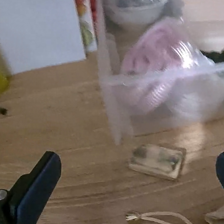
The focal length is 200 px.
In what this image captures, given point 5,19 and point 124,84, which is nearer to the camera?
point 124,84

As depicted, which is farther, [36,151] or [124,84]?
[36,151]

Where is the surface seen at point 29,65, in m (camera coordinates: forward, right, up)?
(0.262, -0.120, 0.063)

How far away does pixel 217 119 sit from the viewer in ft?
0.577

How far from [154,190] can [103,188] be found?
0.041 m

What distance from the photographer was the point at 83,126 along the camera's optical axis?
7.64 inches

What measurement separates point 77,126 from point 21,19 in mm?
150

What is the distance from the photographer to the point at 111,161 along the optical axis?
16.8 centimetres

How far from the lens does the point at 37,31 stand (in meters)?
0.224

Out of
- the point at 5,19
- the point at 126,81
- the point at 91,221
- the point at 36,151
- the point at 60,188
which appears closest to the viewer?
the point at 126,81

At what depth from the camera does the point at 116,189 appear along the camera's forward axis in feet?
0.495

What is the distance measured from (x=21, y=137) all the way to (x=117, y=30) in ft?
0.595

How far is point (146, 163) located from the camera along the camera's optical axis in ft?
0.499

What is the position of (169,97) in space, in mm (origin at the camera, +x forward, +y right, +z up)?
(137, 41, 10)

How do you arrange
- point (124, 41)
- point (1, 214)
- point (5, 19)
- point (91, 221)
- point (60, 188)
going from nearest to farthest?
point (1, 214)
point (91, 221)
point (60, 188)
point (5, 19)
point (124, 41)

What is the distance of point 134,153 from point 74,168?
2.14 inches

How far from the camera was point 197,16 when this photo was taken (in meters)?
0.238

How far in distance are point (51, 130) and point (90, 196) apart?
0.263 ft

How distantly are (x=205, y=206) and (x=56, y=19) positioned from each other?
0.248 metres

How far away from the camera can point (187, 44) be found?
5.58 inches

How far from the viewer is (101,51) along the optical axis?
13.6 centimetres

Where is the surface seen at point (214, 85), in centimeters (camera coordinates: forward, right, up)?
(13.1, 7.5, 1.9)
